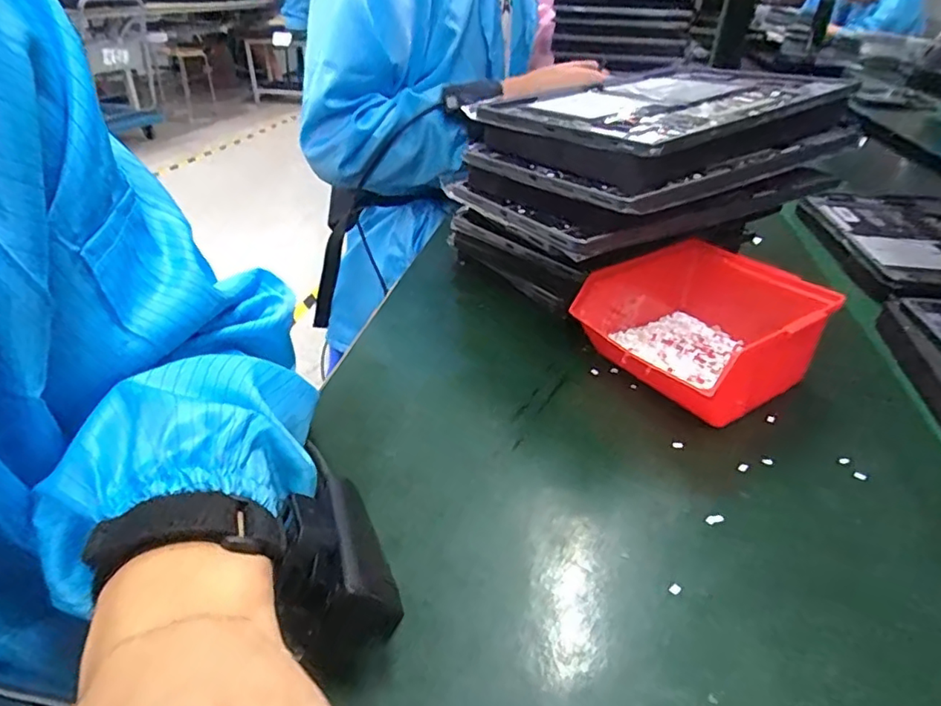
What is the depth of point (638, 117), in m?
0.445
